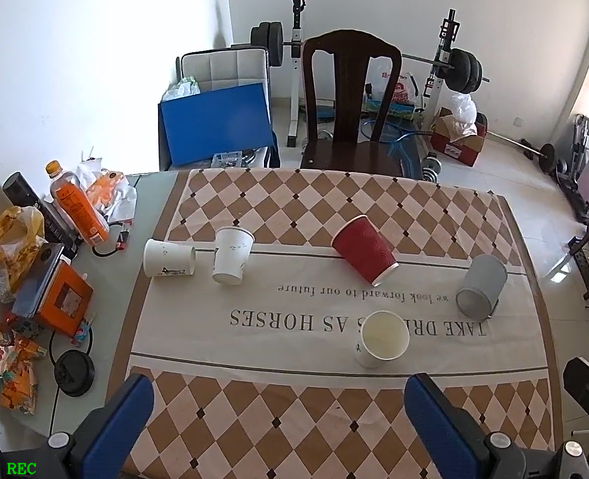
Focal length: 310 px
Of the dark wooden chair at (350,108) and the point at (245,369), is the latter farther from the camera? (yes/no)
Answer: no
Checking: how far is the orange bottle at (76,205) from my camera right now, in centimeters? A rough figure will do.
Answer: 51 centimetres
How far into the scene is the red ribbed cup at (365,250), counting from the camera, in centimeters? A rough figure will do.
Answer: 53 centimetres
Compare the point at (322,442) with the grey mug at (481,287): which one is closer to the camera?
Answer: the point at (322,442)
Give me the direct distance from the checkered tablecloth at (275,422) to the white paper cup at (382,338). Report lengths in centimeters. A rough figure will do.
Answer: 22 centimetres
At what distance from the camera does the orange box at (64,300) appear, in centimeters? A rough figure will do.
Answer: 45 centimetres
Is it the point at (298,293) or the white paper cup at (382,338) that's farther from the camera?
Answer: the point at (298,293)
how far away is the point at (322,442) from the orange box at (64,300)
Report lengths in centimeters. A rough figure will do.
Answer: 52 centimetres
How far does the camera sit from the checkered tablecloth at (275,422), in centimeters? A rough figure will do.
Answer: 41 centimetres
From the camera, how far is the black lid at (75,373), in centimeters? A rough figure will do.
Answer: 41 centimetres
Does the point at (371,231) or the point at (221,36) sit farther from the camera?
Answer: the point at (221,36)
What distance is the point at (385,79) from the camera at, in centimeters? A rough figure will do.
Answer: 184 centimetres
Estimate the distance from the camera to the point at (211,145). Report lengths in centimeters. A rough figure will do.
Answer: 122 centimetres
